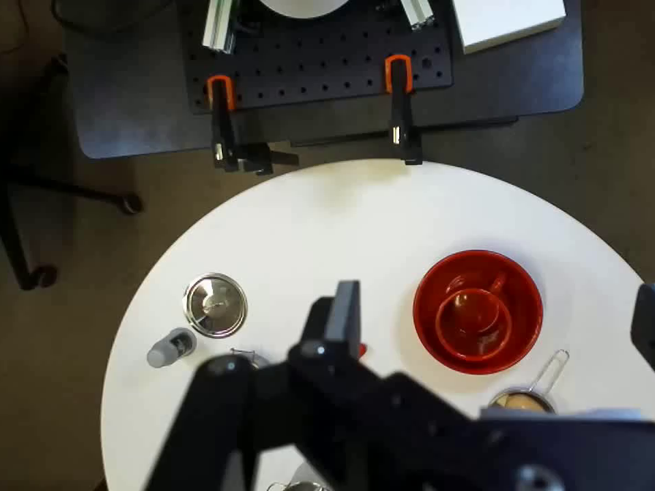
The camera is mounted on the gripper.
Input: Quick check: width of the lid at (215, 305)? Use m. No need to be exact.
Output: 0.10 m.
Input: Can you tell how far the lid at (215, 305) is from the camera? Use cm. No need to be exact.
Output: 75 cm.
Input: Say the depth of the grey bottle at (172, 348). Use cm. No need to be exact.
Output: 72 cm.
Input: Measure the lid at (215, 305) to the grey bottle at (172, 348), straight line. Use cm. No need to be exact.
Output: 8 cm.
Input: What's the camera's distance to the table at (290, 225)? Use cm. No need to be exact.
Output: 71 cm.
